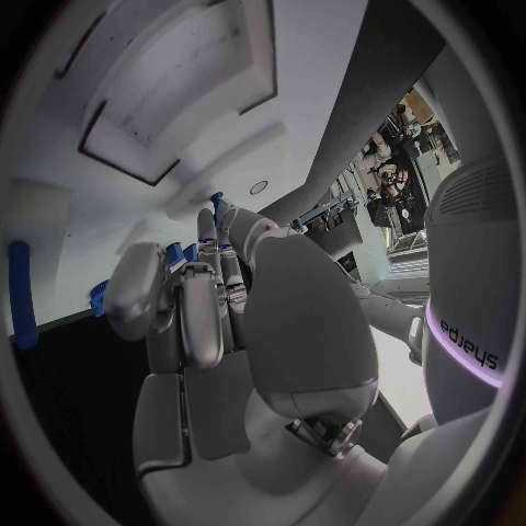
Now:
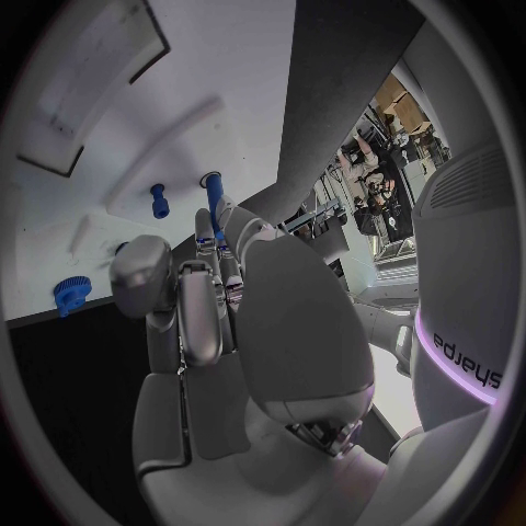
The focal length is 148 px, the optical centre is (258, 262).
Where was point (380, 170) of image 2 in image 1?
[393, 161]
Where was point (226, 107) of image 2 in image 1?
[284, 130]
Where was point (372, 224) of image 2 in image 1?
[385, 215]
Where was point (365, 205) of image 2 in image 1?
[378, 196]
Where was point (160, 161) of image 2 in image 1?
[226, 173]
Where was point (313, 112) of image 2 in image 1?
[344, 127]
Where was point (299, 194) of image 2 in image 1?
[320, 191]
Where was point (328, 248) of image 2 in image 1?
[342, 240]
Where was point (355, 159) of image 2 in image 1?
[367, 149]
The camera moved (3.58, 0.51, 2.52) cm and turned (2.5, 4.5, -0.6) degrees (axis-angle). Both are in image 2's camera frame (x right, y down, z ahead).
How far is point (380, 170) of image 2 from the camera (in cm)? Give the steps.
Same point in image 1: (393, 161)
Lens distortion: too large to triangulate
Depth: about 178.0 cm
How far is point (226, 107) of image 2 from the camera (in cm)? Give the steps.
Same point in image 1: (284, 130)
Lens distortion: too large to triangulate
Depth: about 7.9 cm
